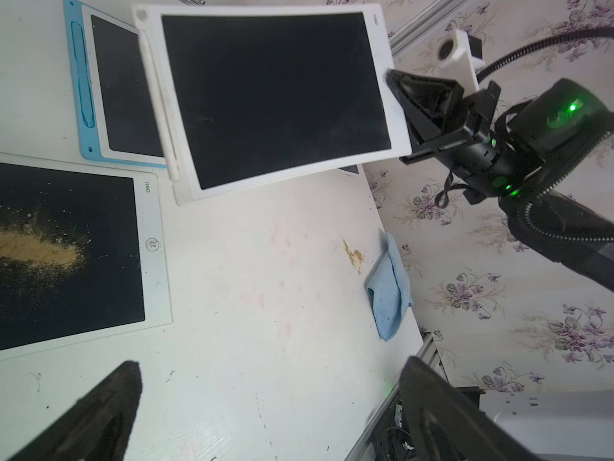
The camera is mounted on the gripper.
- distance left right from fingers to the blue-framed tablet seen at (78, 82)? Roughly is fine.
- left by 20 cm
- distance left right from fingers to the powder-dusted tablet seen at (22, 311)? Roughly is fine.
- left by 19 cm
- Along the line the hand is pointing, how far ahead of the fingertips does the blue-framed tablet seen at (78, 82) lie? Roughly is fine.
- 25 cm
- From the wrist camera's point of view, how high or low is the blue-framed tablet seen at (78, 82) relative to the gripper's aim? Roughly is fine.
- up by 8 cm
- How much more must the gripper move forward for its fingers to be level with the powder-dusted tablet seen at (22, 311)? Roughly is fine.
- 9 cm
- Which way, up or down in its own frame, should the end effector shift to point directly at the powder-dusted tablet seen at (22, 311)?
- down
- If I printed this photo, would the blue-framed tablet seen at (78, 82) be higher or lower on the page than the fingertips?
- higher
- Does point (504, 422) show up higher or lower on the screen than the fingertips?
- lower
